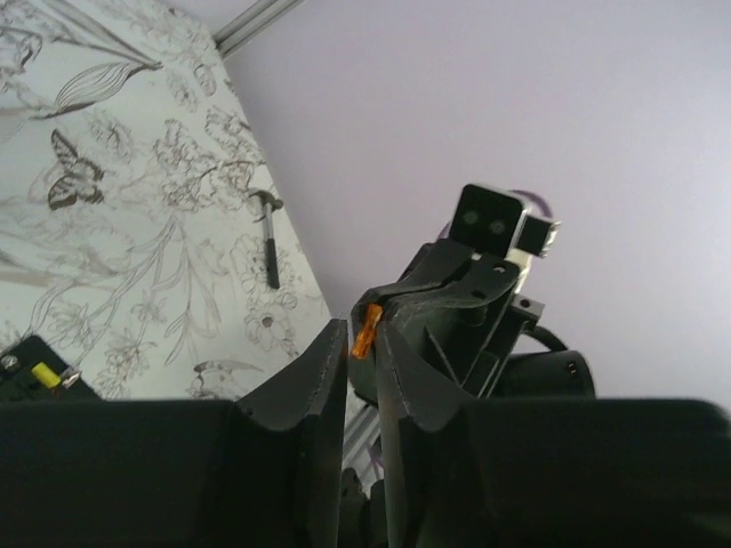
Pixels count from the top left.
Prompt: depth check: the point at column 663, row 321 vs the point at column 304, row 517, which is farther
Response: The point at column 663, row 321

Prompt: depth check: the point at column 194, row 73 vs the point at column 192, row 300, which is farther
Response: The point at column 194, row 73

Prompt: depth check: the point at column 528, row 378 vs the point at column 464, row 182, which is farther
Response: The point at column 464, row 182

Prompt: Not the pixel distance, the real one: how far is the point at column 663, row 321 from the point at column 528, row 378?
Response: Around 520 mm

Prompt: How far away from the viewer does the point at column 508, row 217 sit?
Response: Around 271 mm

